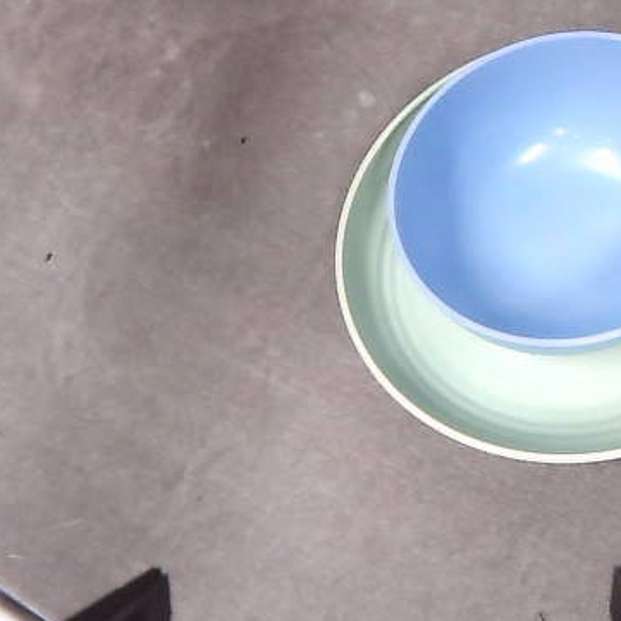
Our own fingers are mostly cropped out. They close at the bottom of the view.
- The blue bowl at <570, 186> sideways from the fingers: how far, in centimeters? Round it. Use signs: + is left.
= -8
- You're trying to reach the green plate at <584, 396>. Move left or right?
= right
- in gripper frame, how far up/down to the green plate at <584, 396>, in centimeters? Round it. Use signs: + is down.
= 4
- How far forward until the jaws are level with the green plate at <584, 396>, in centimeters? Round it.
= 20
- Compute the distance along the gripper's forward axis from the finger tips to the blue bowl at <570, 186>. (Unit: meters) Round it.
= 0.27
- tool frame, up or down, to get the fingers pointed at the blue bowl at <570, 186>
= up
